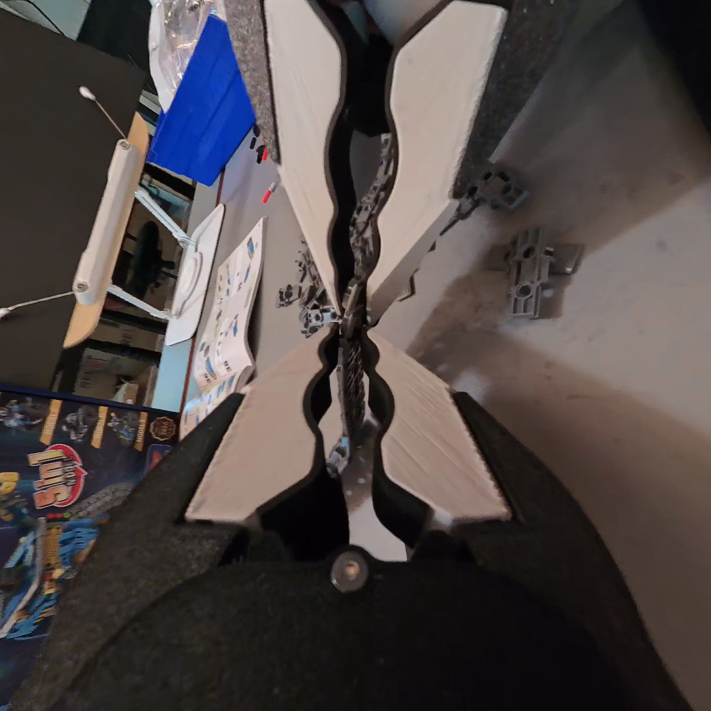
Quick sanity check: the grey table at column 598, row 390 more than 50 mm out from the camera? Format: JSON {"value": true}
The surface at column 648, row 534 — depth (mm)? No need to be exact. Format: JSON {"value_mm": 98}
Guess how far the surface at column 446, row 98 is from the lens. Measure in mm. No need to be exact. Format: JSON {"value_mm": 87}
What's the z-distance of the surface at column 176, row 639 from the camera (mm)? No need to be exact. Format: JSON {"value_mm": 44}
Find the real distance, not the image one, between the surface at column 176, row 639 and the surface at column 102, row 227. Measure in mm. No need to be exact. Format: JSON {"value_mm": 479}
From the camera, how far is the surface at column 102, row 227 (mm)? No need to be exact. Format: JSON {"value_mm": 388}
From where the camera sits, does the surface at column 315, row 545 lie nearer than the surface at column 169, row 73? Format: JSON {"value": true}
